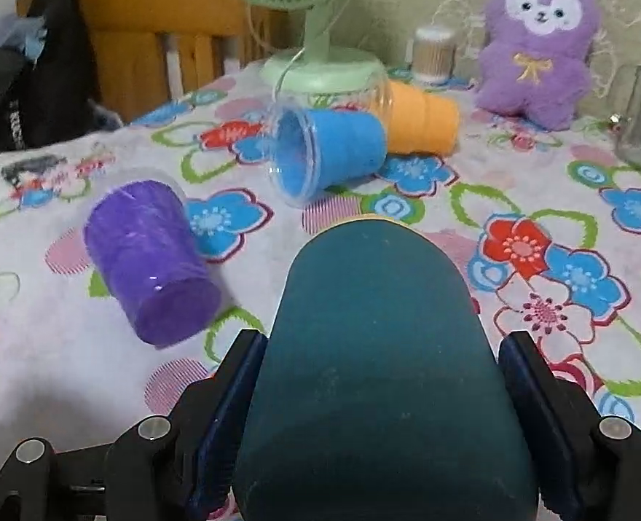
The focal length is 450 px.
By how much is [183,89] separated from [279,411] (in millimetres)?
871

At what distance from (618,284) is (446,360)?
256 mm

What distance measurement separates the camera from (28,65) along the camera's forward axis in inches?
28.89

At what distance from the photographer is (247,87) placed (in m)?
0.55

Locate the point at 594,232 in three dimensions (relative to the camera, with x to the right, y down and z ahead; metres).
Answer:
(0.218, -0.019, 0.312)

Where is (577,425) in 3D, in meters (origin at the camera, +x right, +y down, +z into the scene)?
(0.048, 0.033, 0.073)

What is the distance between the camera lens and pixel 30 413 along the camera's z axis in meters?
0.20

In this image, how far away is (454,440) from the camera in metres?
0.07

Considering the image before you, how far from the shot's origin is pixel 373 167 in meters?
0.35

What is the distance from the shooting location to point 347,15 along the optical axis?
0.61m

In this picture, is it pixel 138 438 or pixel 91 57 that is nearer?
pixel 138 438

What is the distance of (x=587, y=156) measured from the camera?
41.5 centimetres

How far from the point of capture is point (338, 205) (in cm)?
34.3

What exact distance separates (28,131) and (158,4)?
398 mm

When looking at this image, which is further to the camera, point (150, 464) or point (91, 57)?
point (91, 57)

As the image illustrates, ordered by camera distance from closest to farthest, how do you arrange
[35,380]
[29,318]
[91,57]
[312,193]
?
[35,380] < [29,318] < [312,193] < [91,57]

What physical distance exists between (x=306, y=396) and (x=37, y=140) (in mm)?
1020

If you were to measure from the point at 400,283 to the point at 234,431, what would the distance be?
0.167 feet

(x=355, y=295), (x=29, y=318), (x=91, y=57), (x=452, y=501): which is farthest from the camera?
(x=91, y=57)

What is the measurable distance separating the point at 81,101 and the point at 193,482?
107.7 centimetres

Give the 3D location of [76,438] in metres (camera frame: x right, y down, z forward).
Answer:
(-0.128, 0.092, 0.195)

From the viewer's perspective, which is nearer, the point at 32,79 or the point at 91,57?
the point at 32,79

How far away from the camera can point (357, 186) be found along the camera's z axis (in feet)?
1.19
